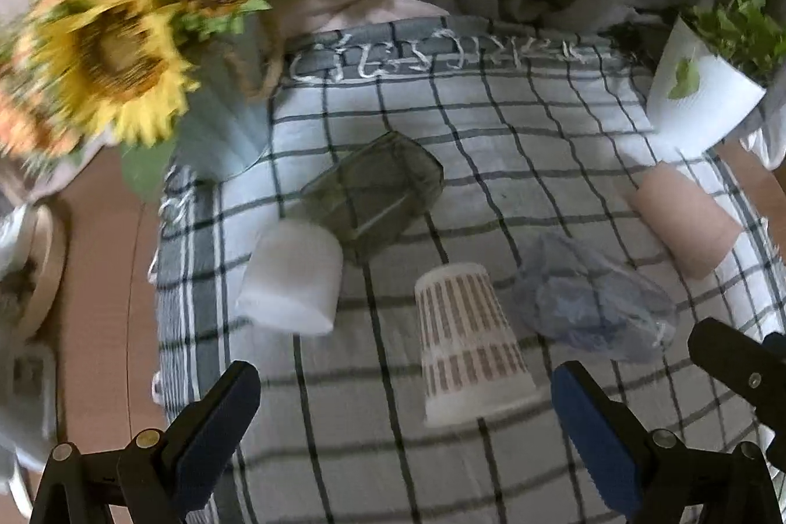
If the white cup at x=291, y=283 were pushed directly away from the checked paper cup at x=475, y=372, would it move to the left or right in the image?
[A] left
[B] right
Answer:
[A] left
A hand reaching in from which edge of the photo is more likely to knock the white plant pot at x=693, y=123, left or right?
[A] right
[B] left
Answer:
[A] right
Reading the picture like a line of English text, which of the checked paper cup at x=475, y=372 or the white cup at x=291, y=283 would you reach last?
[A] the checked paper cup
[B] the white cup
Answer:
[A] the checked paper cup
